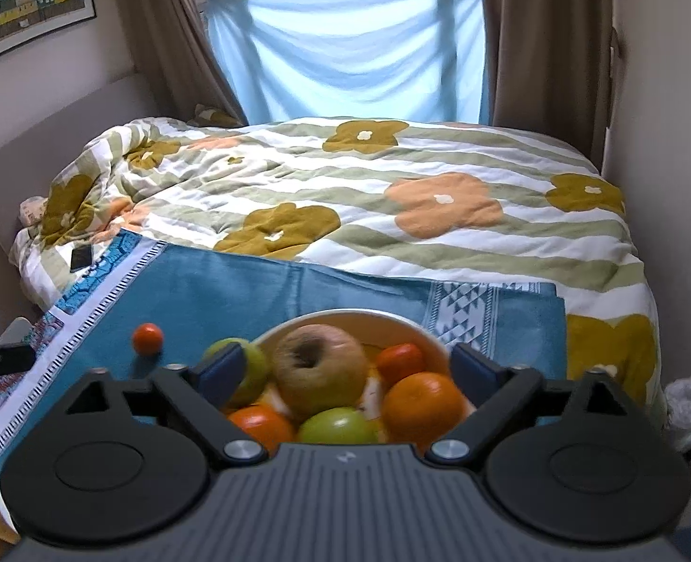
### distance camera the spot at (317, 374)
~237 millimeters.

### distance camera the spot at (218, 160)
~1145 millimeters.

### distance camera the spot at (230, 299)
~396 millimeters.

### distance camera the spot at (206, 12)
~1298 millimeters.

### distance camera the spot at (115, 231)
~950 millimeters.

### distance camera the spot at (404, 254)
~724 millimeters.

